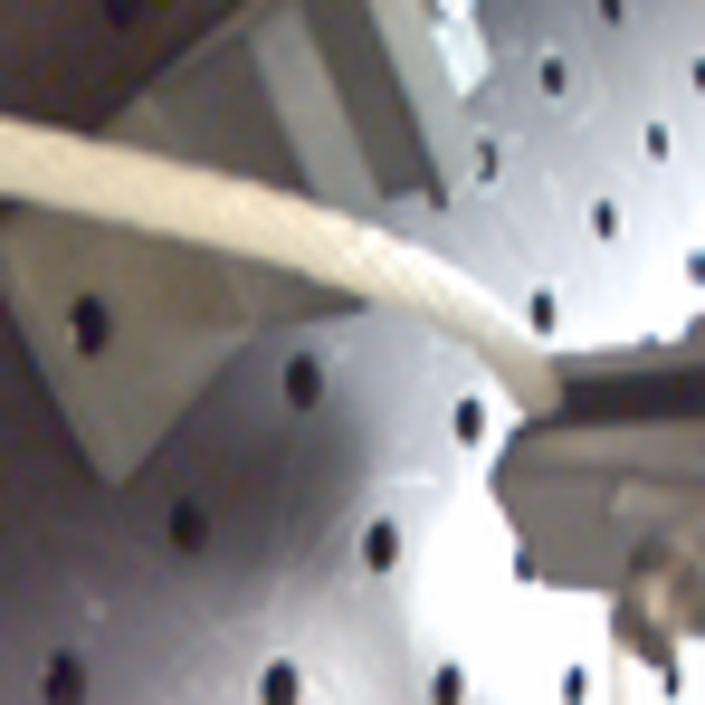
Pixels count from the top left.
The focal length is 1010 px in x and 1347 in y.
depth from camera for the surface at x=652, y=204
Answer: about 200 mm
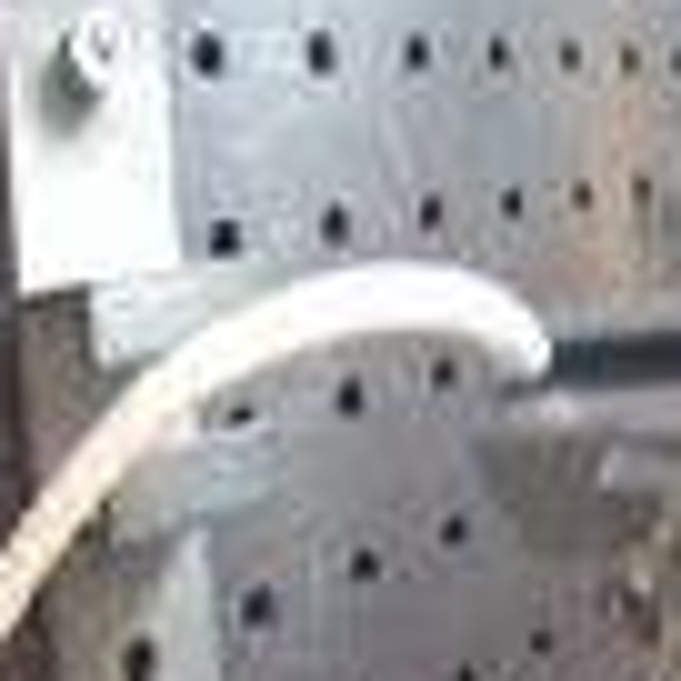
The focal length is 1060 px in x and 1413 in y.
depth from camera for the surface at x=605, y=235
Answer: about 240 mm
